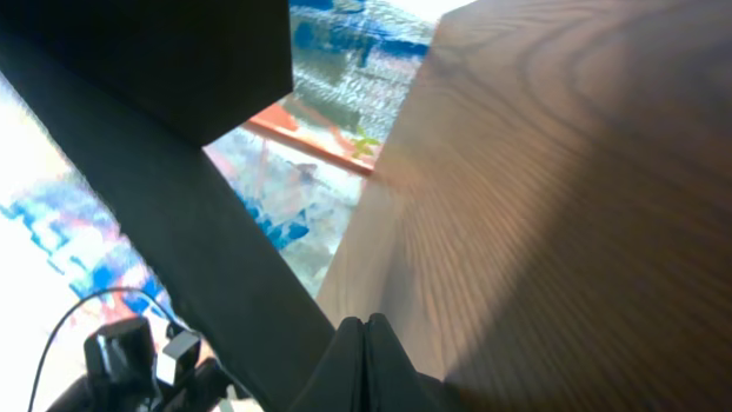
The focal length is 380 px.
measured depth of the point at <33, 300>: 1.08 meters
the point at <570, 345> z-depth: 0.20 meters
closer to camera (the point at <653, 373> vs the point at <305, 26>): the point at <653, 373>
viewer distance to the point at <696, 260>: 0.15 meters
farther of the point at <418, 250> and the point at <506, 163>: the point at <418, 250>
